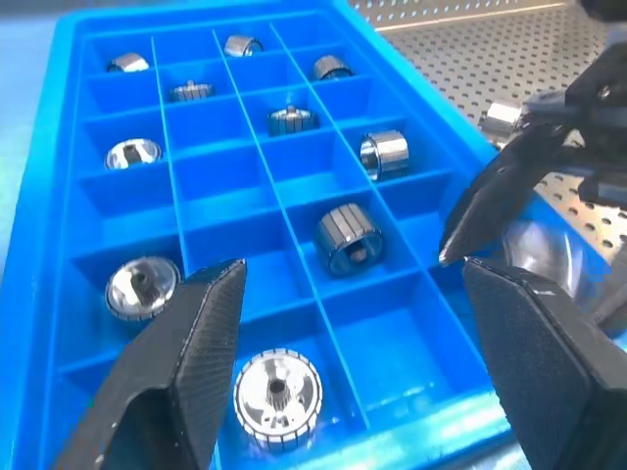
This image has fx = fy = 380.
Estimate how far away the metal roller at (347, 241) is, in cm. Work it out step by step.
Real span ≈ 3.5 cm
Endpoints: (329, 212), (365, 268)
Apparent span = √((365 - 329)² + (268 - 212)²) = 67 px
Depth = focal length × real span / apparent span = 380 × 3.5 / 67 = 19.9 cm
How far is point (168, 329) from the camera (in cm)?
6.8
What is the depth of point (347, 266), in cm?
20.1
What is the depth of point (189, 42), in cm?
32.4
